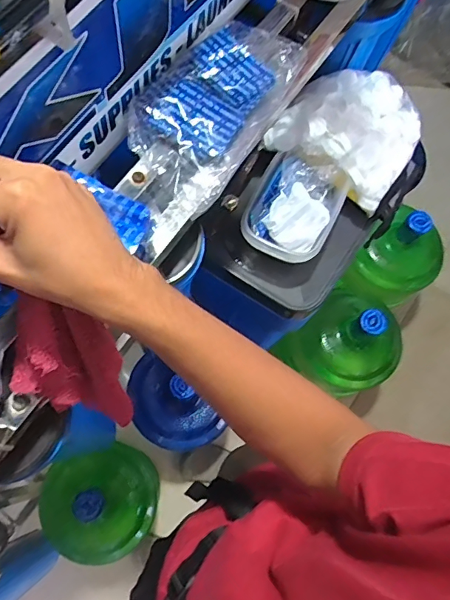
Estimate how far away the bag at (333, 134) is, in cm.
69.6
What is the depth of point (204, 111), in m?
0.462
